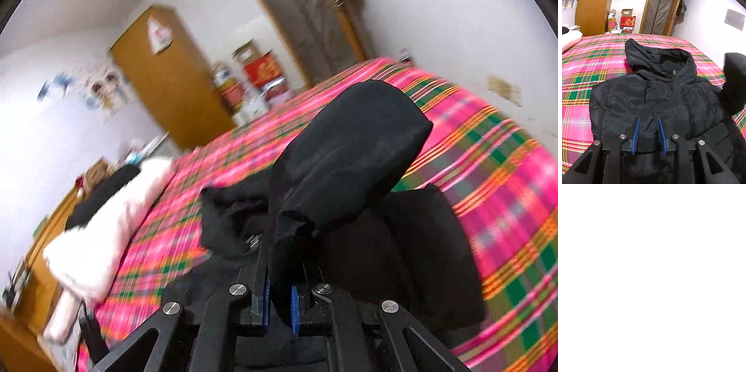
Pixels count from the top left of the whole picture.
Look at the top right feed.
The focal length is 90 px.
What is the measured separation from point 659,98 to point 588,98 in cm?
20.9

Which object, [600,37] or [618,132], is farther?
[600,37]

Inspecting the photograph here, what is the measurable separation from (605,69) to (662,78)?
23.1 cm

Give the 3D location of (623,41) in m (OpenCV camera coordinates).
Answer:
(-0.243, -0.420, 0.599)

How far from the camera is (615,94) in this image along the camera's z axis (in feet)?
0.53

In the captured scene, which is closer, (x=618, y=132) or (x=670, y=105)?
(x=618, y=132)

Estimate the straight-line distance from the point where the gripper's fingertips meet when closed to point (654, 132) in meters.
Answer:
0.03

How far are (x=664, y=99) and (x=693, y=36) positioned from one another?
2022mm

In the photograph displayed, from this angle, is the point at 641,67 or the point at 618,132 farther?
the point at 641,67

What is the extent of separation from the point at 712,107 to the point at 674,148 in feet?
0.74

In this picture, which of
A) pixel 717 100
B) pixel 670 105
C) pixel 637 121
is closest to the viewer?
pixel 637 121

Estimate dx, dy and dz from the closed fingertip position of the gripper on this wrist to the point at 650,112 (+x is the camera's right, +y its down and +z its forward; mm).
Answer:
(1, -4, 30)

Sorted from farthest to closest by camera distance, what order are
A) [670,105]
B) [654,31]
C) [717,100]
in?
[654,31] > [717,100] > [670,105]

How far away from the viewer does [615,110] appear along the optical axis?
0.14m

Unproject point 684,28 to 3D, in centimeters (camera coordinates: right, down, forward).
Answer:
(81.8, -162.8, 170.1)

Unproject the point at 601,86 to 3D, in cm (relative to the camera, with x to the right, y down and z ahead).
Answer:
(-11.5, -1.4, 16.8)

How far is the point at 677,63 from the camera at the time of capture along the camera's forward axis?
32.2 centimetres

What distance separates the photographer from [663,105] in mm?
178

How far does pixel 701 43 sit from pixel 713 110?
170.4 centimetres

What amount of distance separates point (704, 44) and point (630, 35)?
4.406 ft

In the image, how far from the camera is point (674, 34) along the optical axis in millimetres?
2189

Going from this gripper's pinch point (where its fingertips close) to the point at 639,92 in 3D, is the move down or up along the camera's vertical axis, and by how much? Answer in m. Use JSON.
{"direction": "up", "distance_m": 0.041}

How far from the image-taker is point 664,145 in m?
0.07

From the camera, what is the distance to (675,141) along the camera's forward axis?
0.222ft

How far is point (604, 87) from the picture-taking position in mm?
167

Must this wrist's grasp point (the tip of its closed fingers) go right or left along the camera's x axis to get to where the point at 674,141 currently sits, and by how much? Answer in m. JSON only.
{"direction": "right", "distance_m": 0.028}

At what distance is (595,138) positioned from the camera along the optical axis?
0.364 feet
